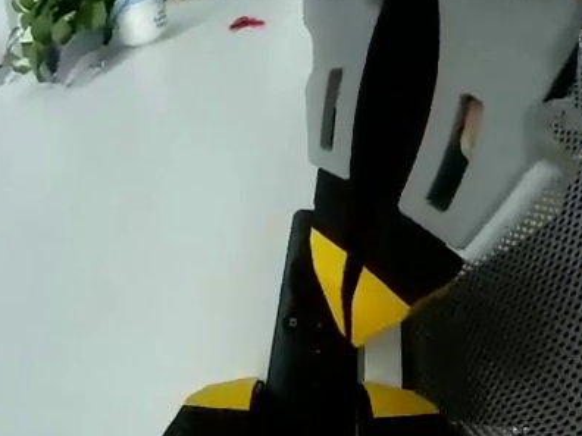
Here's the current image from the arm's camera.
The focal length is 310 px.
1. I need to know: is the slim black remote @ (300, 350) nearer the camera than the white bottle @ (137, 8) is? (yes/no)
Yes
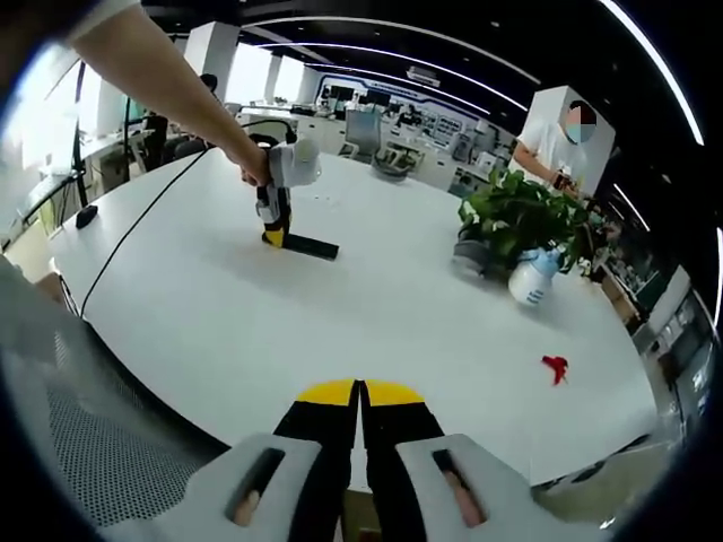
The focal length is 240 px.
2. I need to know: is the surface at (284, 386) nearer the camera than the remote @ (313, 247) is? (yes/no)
Yes
